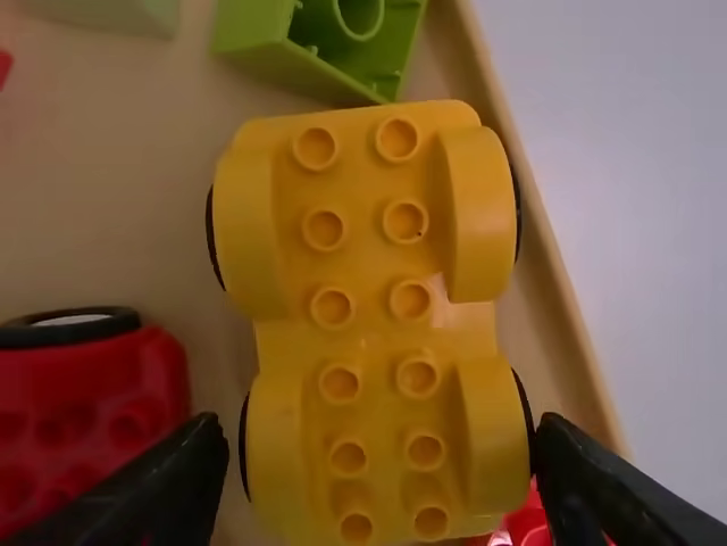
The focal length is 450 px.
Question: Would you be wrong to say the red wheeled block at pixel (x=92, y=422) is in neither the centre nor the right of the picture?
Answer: No

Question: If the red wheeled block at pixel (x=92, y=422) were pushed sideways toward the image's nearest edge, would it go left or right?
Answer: Left

